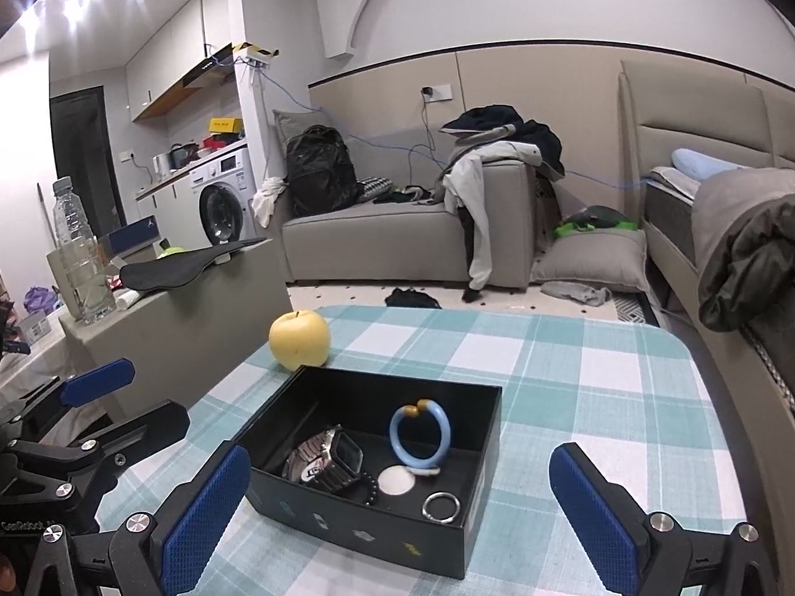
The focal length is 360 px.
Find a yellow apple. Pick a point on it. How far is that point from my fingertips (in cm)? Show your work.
Where the fingertips would meet: pixel (404, 439), depth ≈ 12.9 cm
Yellow apple: pixel (298, 339), depth ≈ 39.5 cm
Forward = object depth − fingertip depth = 39.5 − 12.9 = 26.6 cm
Right of the fingertips ≈ -11.7 cm
Down from the fingertips ≈ -3.8 cm
Straight-line distance = √(forward² + right² + down²) = √(26.6² + (-11.7)² + (-3.8)²) = 29.3 cm
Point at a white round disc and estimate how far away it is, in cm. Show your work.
Position in the image: (397, 481)
Edges: (378, 484), (415, 477)
Apparent size = √((415 − 378)² + (484 − 477)²) = 38 px
True size ≈ 2.9 cm
Distance from the camera = focal length × true size ÷ apparent size = 360 × 2.9 ÷ 38 = 27.5 cm
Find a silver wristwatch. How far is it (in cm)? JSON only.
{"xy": [326, 461], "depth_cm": 24.6}
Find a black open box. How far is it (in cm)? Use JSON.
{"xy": [367, 536], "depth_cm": 19.6}
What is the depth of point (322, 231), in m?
1.553
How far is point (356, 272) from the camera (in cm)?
162.2
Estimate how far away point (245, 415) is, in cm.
37.2
